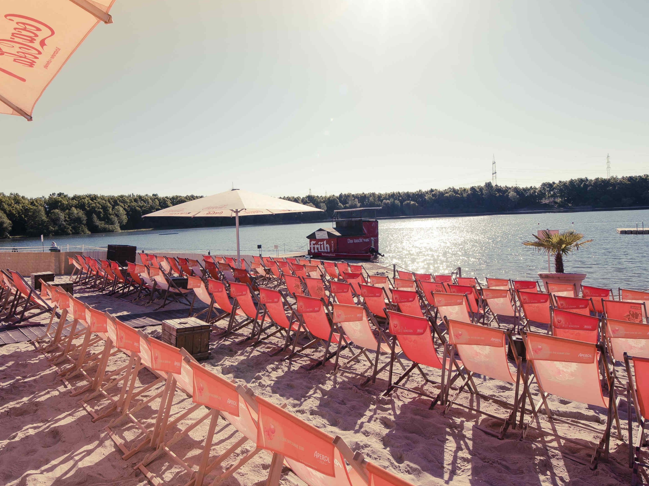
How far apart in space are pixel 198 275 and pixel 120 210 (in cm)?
6801

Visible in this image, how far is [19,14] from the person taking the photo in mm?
1803

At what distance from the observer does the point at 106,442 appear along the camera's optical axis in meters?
2.77

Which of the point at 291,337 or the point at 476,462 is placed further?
the point at 291,337

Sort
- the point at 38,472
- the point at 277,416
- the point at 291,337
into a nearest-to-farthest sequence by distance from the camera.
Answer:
1. the point at 277,416
2. the point at 38,472
3. the point at 291,337

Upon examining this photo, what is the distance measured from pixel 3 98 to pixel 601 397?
4264 mm

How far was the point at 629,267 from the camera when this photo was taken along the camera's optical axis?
72.1 feet

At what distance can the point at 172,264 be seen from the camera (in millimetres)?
9208

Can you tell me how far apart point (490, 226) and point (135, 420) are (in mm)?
76702

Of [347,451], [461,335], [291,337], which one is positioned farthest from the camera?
[291,337]

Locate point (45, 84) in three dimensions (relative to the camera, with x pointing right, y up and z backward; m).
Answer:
(-1.62, 0.92, -2.24)

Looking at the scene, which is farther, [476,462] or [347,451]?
[476,462]

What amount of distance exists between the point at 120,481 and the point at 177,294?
6007 mm

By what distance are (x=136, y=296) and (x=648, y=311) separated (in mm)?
8391

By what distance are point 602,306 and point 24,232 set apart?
75326mm

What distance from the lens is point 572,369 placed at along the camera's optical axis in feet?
9.56

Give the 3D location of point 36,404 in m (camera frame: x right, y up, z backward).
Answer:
(-2.43, -1.36, -3.35)

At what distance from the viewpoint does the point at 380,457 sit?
276cm

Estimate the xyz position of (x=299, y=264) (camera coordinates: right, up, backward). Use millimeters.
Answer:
(-533, -435, -8487)

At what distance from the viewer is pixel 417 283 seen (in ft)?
21.2

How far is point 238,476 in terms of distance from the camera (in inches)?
97.3

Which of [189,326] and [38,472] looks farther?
[189,326]

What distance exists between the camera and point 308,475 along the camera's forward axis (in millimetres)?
1720
